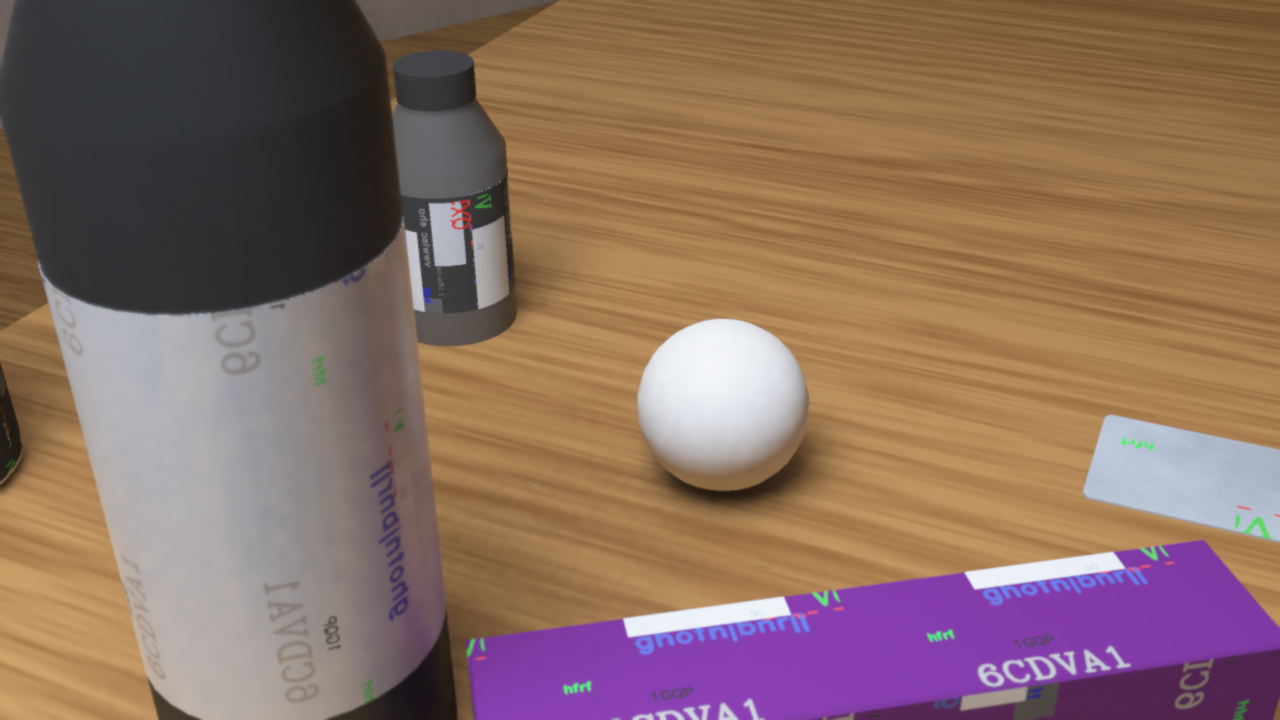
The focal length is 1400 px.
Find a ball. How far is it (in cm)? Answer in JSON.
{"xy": [723, 404], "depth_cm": 43.5}
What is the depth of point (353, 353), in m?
0.290
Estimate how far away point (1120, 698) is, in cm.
34.8
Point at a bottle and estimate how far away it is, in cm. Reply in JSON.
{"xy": [453, 201], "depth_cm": 52.4}
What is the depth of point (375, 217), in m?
0.286
